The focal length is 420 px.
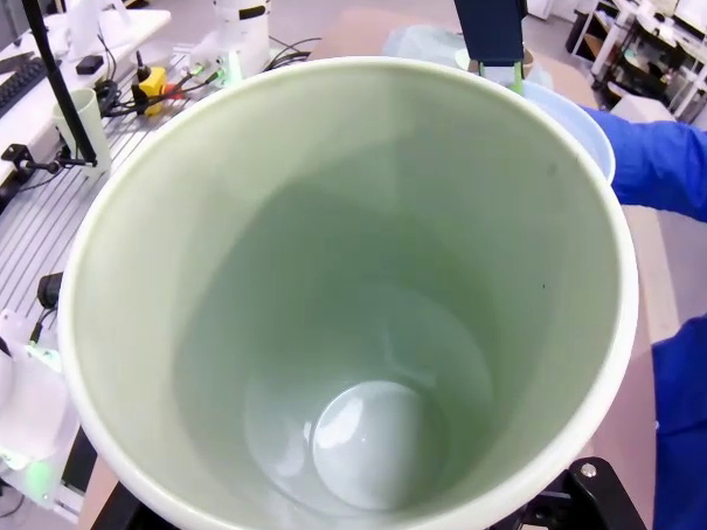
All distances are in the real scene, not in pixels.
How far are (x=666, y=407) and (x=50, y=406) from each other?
783 mm

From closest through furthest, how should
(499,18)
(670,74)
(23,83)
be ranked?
1. (499,18)
2. (23,83)
3. (670,74)

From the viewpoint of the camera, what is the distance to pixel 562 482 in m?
0.086

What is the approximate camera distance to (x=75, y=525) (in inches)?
15.36

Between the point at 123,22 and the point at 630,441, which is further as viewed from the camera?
the point at 123,22

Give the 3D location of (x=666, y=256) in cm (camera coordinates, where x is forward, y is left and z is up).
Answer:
(176.5, -160.9, 5.7)

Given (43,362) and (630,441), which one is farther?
(43,362)

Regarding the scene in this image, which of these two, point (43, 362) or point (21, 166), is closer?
point (43, 362)

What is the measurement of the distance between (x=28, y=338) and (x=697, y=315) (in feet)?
8.013

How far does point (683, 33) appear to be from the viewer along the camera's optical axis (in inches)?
78.29

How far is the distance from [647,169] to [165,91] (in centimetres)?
86.4

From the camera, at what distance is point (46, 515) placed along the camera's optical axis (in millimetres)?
386

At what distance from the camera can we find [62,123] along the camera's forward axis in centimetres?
57.0

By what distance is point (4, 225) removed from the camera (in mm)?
620

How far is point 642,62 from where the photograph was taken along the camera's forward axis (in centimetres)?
213.1

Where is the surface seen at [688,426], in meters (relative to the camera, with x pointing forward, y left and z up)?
(0.350, -0.384, -0.181)

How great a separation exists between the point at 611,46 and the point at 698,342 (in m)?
2.782

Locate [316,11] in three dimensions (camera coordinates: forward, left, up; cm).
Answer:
(263.9, 27.5, 180.4)

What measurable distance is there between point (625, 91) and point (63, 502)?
11.162 ft

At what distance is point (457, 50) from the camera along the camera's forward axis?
77.8 cm

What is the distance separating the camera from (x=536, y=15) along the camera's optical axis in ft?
10.487

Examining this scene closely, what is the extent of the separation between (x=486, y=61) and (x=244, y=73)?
794mm

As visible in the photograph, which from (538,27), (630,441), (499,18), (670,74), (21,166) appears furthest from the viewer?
(538,27)
